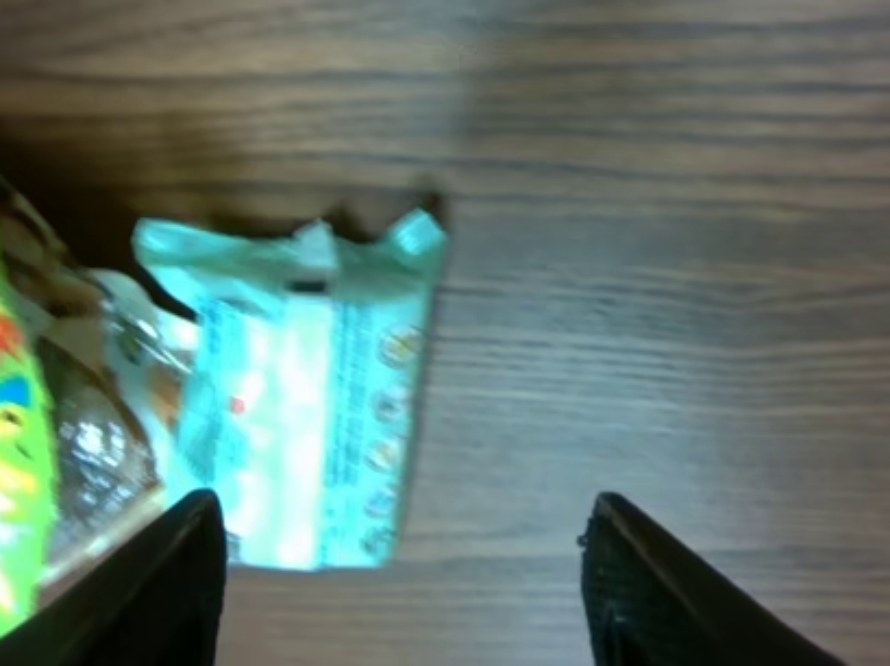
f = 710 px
How much does the wrist need to advance for the fingertips to be even with the pale green packet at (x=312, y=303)?
[A] 0.058 meters
[B] 0.086 meters
[B]
Is the arm lined up on the pale green packet, give or take 0.05 meters?
[A] No
[B] Yes
[B]
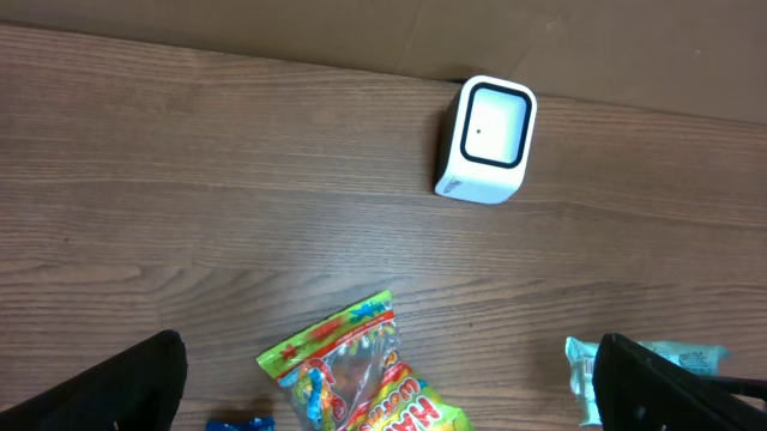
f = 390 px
How much does the wrist need to advance for the fingertips to be even with the Haribo bag at (x=355, y=389)?
[A] 0.180 meters
[B] 0.088 meters
[A]
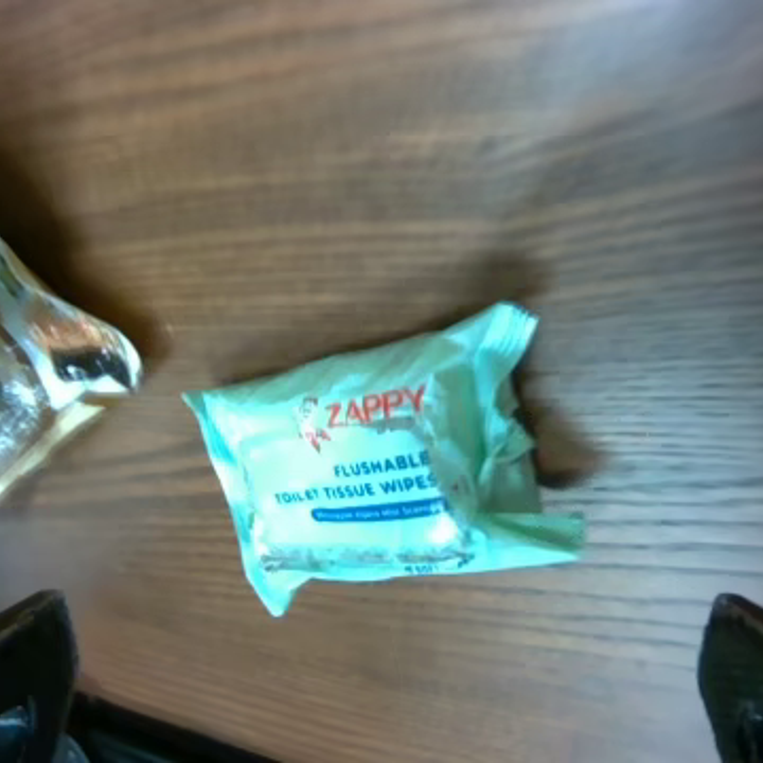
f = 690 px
How much does the wrist need to advance for the fingertips to be even with the mint-green packet?
[A] 0.042 meters
[B] 0.085 meters
[B]
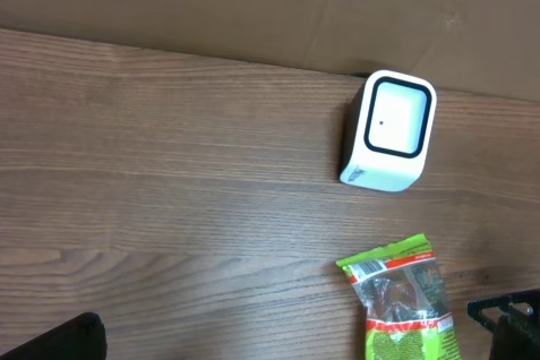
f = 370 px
How much does the wrist need to advance for the fingertips to be even with the white barcode scanner?
[A] 0.350 meters
[B] 0.515 meters
[C] 0.759 meters
[D] 0.238 meters
[A]
